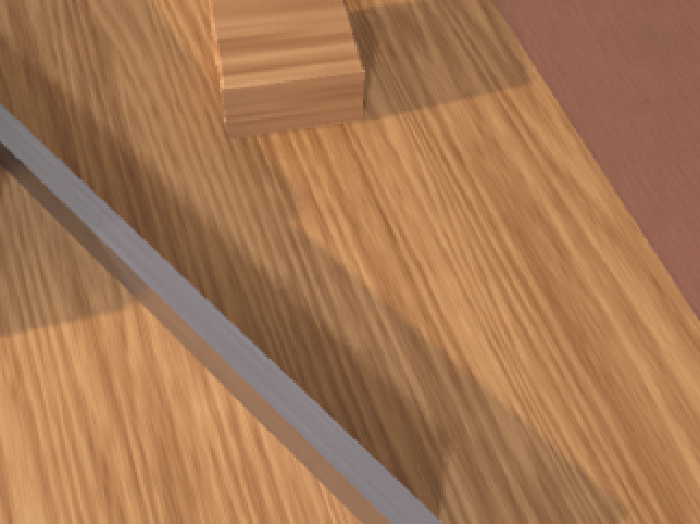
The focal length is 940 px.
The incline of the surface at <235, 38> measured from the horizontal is 0 degrees.
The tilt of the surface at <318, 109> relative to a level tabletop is 90 degrees.
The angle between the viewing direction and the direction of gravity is 32 degrees.
